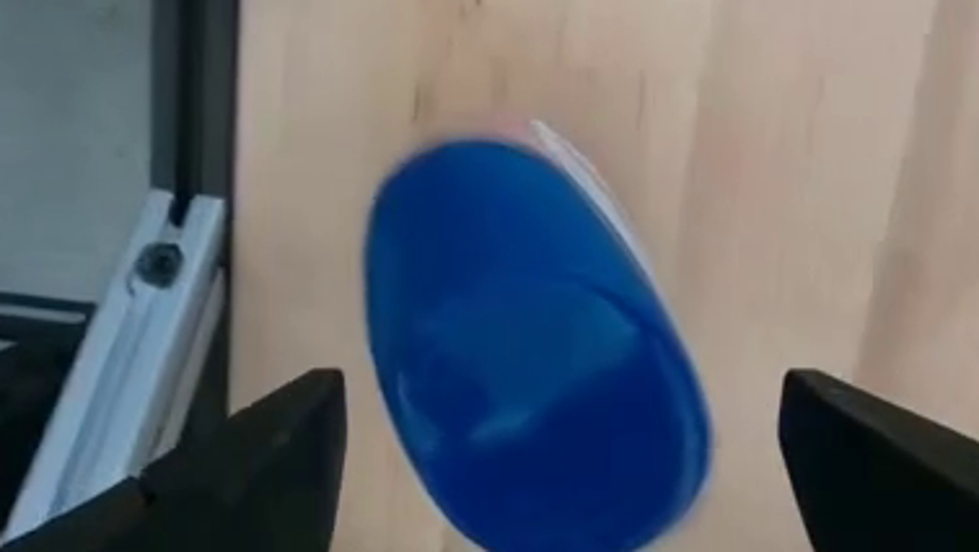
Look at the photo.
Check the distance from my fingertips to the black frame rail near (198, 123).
My estimate: 12.6 cm.
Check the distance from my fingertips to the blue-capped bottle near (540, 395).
My estimate: 0.5 cm.
